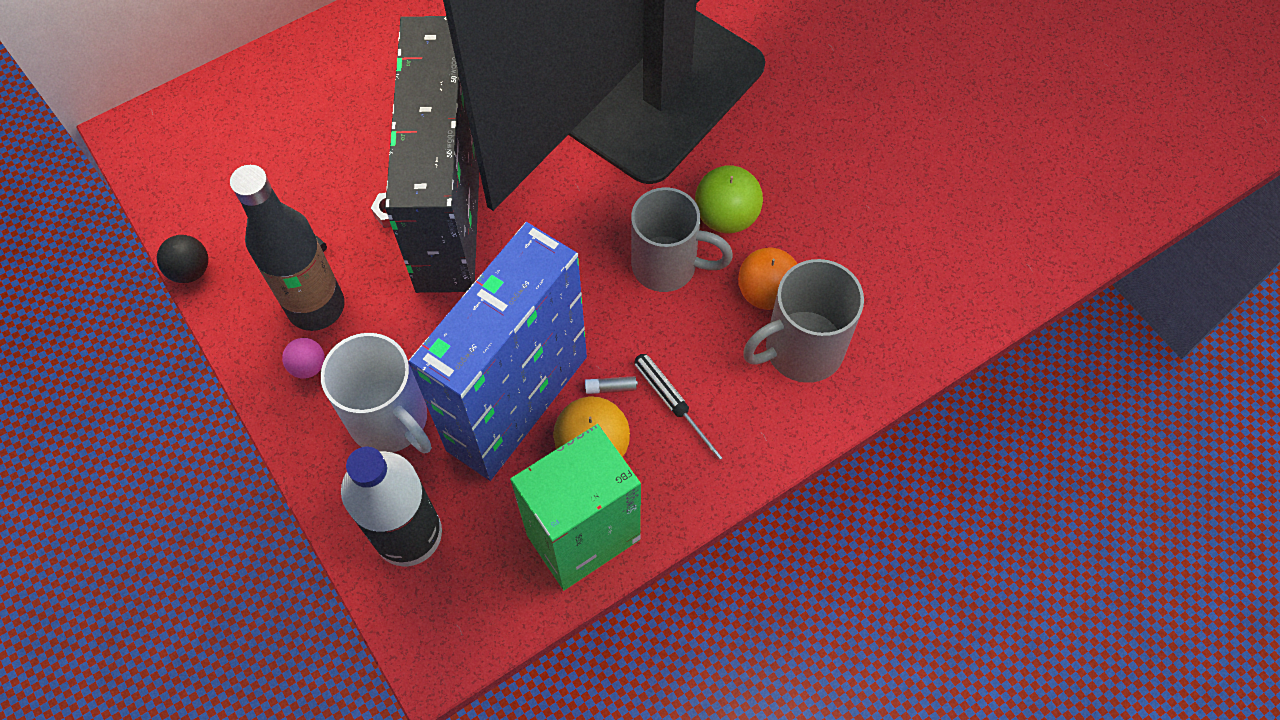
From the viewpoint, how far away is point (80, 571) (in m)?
2.061

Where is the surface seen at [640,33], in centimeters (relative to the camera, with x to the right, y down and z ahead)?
(0.1, -33.1, 120.7)

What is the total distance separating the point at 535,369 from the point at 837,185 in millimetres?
417

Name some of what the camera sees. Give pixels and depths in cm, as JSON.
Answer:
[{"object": "screwdriver", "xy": [668, 393], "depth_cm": 115.8}, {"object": "bottle", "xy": [287, 253], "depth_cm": 107.2}]

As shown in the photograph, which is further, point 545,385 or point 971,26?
point 971,26

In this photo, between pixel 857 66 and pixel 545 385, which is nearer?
pixel 545 385

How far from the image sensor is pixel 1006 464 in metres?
2.148

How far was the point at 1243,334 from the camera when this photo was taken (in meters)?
2.257

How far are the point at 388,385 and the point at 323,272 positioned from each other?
127mm

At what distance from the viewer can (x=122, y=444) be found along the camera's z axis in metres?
2.157

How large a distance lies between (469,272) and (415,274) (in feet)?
0.176

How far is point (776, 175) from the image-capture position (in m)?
1.281

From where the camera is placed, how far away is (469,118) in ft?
3.406

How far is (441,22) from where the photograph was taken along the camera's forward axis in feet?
3.796

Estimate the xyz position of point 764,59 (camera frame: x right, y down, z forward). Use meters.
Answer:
(0.139, -0.336, 1.334)

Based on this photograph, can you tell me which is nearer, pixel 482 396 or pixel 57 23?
pixel 482 396

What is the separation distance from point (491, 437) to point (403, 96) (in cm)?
33.4

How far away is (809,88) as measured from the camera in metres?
1.329
